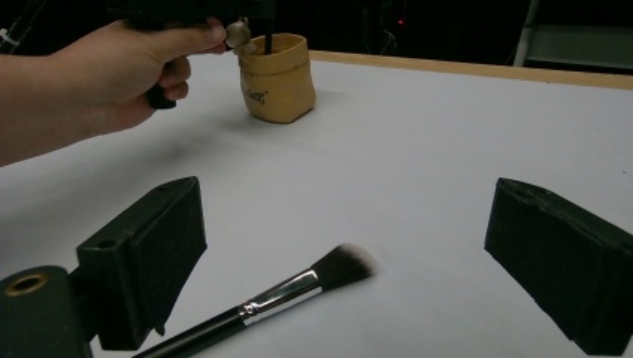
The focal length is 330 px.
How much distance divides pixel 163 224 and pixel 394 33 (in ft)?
6.698

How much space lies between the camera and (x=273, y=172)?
0.288 m

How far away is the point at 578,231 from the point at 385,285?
129mm

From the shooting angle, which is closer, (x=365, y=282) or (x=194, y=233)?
(x=194, y=233)

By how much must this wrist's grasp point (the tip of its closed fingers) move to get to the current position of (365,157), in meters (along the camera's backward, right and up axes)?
(-0.174, 0.034, 0.025)

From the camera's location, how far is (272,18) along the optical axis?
309 mm

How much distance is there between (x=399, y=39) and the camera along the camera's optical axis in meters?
1.875

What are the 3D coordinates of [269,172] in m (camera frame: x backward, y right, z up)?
(-0.289, -0.041, 0.006)

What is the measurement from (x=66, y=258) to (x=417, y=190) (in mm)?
266

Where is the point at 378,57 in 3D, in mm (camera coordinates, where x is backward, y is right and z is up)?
(-545, 105, 204)

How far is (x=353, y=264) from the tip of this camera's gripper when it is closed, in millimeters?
90

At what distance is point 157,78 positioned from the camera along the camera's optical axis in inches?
11.05

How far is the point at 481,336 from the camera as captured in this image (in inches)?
6.10

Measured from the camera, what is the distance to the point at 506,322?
0.519 feet

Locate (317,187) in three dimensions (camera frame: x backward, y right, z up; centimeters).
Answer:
(-26.3, 0.1, -0.7)

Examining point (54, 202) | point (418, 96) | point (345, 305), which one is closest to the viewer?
point (345, 305)

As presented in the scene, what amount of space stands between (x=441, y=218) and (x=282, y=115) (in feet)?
0.660

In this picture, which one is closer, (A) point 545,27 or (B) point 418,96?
(B) point 418,96

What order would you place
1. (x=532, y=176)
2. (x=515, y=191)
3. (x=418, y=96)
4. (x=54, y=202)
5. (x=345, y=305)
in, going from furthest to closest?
1. (x=418, y=96)
2. (x=54, y=202)
3. (x=532, y=176)
4. (x=345, y=305)
5. (x=515, y=191)

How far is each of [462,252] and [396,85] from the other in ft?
0.846

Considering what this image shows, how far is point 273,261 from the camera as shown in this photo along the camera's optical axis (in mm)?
209

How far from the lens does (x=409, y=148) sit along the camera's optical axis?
0.288 metres

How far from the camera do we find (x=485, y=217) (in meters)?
0.213

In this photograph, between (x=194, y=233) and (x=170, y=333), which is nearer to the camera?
(x=194, y=233)

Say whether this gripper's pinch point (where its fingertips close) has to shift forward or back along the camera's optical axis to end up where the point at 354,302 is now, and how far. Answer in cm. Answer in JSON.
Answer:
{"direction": "forward", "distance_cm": 6.6}

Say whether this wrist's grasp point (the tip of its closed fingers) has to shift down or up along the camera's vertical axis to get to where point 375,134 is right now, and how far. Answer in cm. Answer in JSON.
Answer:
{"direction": "up", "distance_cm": 4.9}

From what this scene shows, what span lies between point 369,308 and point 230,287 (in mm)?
85
